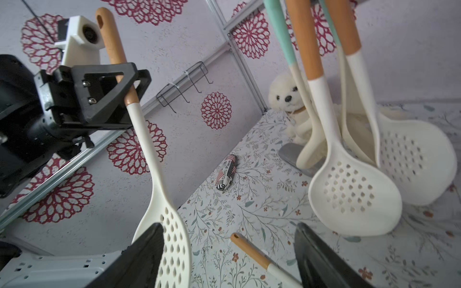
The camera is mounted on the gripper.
### Suppose you drive the end effector forward by 4 cm. Would you still come up short of the skimmer at x=151, y=159?
yes

### Are you pointing at the skimmer at x=151, y=159 closely enough that the miss is under 4.7 cm?
no

